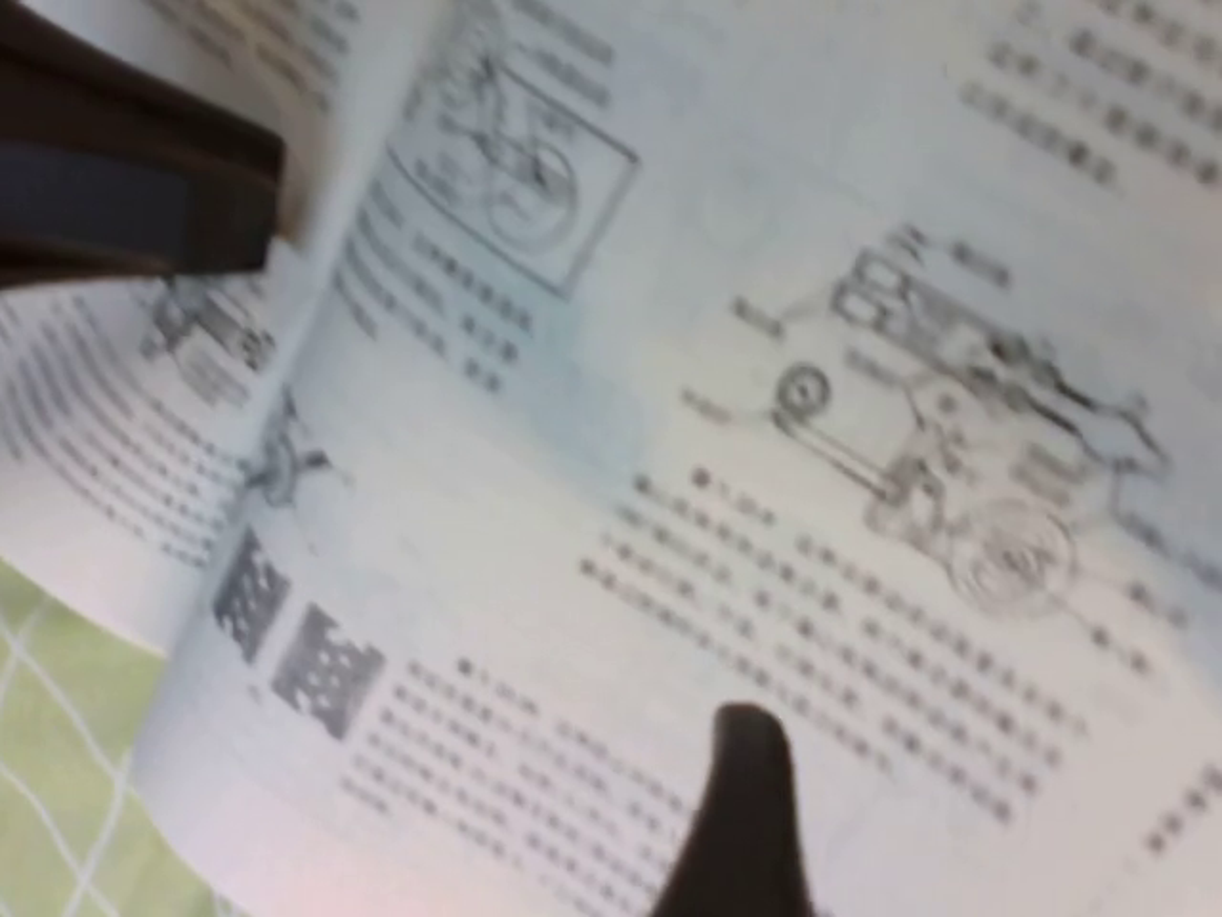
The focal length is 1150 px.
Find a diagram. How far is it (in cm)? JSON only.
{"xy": [516, 167], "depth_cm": 16.6}
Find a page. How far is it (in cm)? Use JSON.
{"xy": [760, 358], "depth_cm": 15.7}
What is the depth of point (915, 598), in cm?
15.6
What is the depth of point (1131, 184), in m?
0.140
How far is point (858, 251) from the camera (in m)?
0.151
